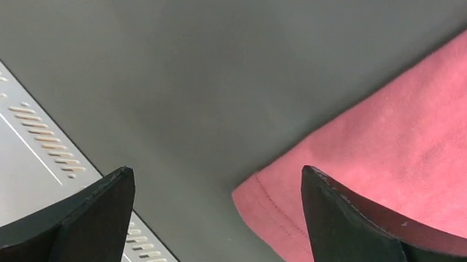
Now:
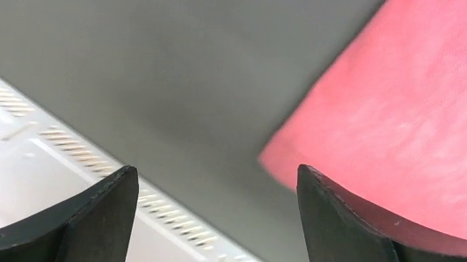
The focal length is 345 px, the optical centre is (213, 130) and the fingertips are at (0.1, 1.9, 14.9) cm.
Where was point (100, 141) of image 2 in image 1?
[70, 131]
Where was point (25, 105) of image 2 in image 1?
out of view
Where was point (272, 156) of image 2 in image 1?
[246, 197]
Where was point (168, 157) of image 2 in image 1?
[137, 168]
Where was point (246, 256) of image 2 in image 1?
out of view
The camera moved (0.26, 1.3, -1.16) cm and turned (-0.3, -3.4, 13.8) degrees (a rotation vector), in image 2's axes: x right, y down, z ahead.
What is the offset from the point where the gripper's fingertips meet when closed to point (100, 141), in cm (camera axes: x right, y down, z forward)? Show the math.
Same point in image 1: (70, 131)
Lens distortion: small
With the camera's turn undone = (70, 131) rotated by (0.3, 3.4, -13.8) degrees = (97, 160)
Shift in y = 160 − 141 = 19 px
Pixels from centre = 160 − 130 = 30 px
Depth = (focal length × move down − pixels from centre × move ahead) ÷ shift = (345 × 1.3 − 30 × (-1.16)) ÷ 19 = (448.5 − (-34.8)) ÷ 19 = 483.3 ÷ 19 = 25.4 cm
Right of the camera = (x − centre x) × depth ÷ focal length = (100 − 213) × 25.4 ÷ 345 = -8.3 cm
Down from the camera = (y − centre y) × depth ÷ focal length = (141 − 130) × 25.4 ÷ 345 = 0.8 cm
Offset = (right, down, depth) − fingertips = (-8.3, 0.8, 25.4) − (0.1, 1.9, 14.9) = (-8.4, -1.1, 10.5) cm
Between the fingers? no
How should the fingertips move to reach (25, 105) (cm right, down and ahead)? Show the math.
Same point in image 1: out of view, so can't triangulate
Estimated depth ≈ 24.8 cm
Right of the camera ≈ -13.7 cm
Down from the camera ≈ -1.9 cm
Offset = (right, down, depth) − fingertips = (-13.7, -1.9, 24.8) − (0.1, 1.9, 14.9) = (-13.8, -3.8, 9.9) cm
Between the fingers? no
